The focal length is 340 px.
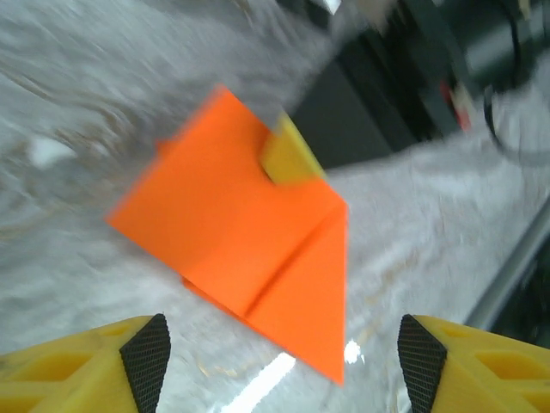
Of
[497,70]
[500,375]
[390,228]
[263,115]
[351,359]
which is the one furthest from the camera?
[390,228]

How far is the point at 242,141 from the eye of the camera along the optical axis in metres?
0.188

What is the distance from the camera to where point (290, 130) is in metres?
0.162

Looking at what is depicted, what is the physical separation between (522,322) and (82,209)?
15.95 inches

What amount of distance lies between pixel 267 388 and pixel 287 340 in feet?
0.126

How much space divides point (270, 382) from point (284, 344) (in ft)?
0.107

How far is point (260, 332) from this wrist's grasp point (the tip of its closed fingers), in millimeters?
144

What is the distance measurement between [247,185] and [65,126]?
121mm

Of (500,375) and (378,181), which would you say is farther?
(378,181)

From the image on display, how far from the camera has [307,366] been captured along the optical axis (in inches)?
9.27

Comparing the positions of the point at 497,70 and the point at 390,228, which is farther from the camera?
the point at 390,228

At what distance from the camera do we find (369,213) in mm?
295

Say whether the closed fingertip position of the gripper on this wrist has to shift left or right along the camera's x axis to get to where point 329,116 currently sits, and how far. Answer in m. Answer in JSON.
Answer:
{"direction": "right", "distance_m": 0.022}

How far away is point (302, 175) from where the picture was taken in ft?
0.564

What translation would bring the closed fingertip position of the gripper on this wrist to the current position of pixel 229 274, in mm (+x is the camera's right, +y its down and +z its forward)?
(-30, 4, 103)

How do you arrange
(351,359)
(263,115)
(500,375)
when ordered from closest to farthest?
(500,375) → (351,359) → (263,115)

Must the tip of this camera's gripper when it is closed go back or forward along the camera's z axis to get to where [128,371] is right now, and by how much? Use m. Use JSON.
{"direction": "back", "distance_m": 0.022}

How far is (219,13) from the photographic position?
27.9 cm

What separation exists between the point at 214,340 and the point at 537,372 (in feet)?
0.601

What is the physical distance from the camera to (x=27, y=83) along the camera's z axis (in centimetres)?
20.4

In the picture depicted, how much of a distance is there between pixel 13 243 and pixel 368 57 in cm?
20.7

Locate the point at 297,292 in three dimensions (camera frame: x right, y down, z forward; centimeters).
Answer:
(1.1, 5.3, 20.8)

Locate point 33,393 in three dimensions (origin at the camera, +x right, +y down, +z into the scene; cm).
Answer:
(-4.2, 3.2, 5.7)

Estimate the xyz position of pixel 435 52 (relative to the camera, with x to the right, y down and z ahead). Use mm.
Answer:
(62, -61, 132)

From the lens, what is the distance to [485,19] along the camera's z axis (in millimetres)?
145

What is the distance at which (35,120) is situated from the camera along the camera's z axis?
200mm
